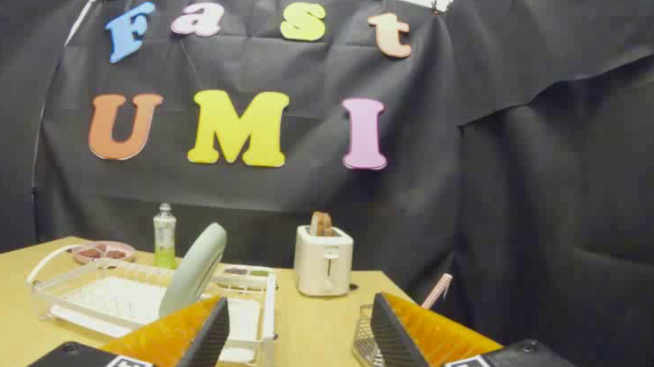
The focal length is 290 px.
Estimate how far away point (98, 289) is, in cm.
45.1
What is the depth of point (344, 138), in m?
1.028
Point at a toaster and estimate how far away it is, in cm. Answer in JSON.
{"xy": [323, 261], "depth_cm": 65.4}
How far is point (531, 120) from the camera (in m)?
0.601
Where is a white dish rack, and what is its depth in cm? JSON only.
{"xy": [80, 296], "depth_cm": 39.1}
